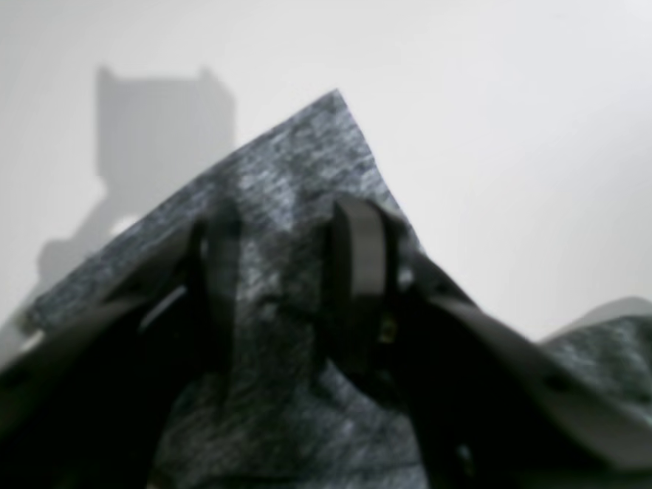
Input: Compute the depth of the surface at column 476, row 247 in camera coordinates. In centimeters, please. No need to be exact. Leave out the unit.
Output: 13
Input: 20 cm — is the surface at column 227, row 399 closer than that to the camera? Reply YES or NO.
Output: YES
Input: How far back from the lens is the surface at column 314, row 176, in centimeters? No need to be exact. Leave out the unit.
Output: 12
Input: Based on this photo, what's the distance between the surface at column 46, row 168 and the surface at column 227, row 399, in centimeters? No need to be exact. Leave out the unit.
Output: 8
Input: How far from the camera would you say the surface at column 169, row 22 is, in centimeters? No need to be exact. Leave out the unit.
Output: 12
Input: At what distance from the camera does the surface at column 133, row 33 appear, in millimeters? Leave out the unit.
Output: 113
